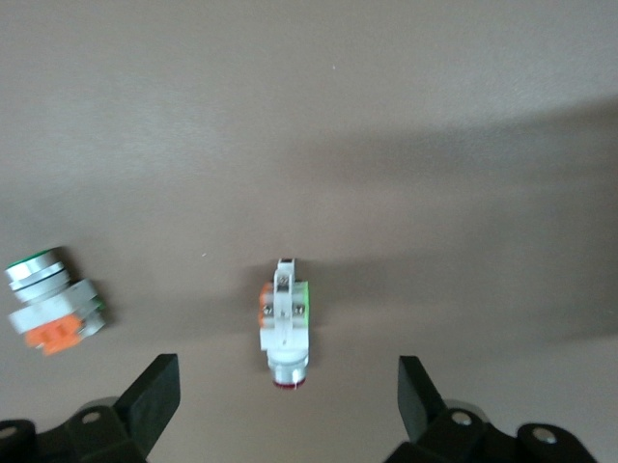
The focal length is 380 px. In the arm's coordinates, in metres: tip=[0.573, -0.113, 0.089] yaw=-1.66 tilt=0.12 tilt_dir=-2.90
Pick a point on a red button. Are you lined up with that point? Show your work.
Red button: at (285, 325)
Where the gripper would land: (291, 317)
Error right in the picture ~ -0.004 m
Error up in the picture ~ -0.005 m
Picture right, in the arm's axes = (cos(yaw), sin(yaw)) = (cos(-1.66), sin(-1.66)) = (-0.089, -0.996)
Picture up, in the arm's axes = (-sin(yaw), cos(yaw)) = (0.996, -0.089)
Move = error right * picture right + error up * picture up = -0.004 * (-0.089, -0.996) + (-0.005) * (0.996, -0.089) = (-0.005, 0.004) m
Target = tip + move = (0.573, -0.113) + (-0.005, 0.004) = (0.568, -0.109) m
Distance to move = sqrt((-0.005)**2 + 0.004**2) = 0.006 m
Lined up (within 0.02 m)? 0.006 < 0.02, so yes
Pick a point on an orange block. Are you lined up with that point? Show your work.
Orange block: at (57, 333)
Where the gripper would land: (291, 317)
Error right in the picture ~ -0.149 m
Error up in the picture ~ -0.010 m
Picture right, in the arm's axes = (cos(yaw), sin(yaw)) = (cos(-1.66), sin(-1.66)) = (-0.089, -0.996)
Picture up, in the arm's axes = (-sin(yaw), cos(yaw)) = (0.996, -0.089)
Move = error right * picture right + error up * picture up = -0.149 * (-0.089, -0.996) + (-0.010) * (0.996, -0.089) = (0.003, 0.149) m
Target = tip + move = (0.573, -0.113) + (0.003, 0.149) = (0.576, 0.036) m
Distance to move = sqrt(0.003**2 + 0.149**2) = 0.149 m
Lined up (within 0.02 m)? 0.149 >= 0.02, so no
